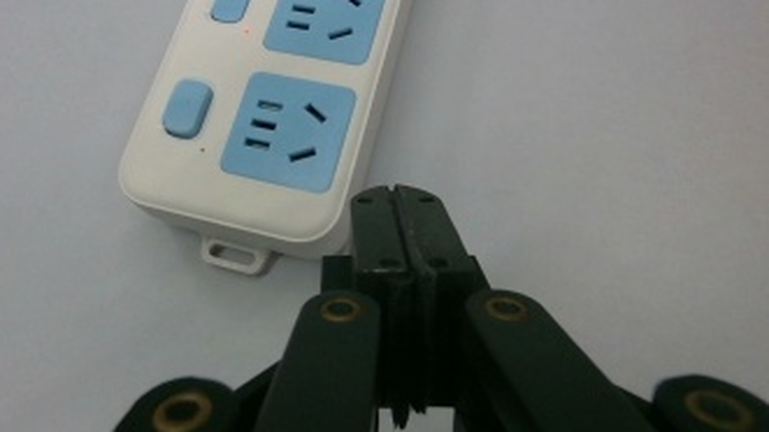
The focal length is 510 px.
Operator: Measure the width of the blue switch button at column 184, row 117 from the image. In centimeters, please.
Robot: 1.3 cm
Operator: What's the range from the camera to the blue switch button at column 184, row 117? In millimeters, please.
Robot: 154 mm
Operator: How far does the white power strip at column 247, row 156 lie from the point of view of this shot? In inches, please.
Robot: 5.9 in
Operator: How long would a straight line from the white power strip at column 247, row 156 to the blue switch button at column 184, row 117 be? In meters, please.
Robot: 0.024 m
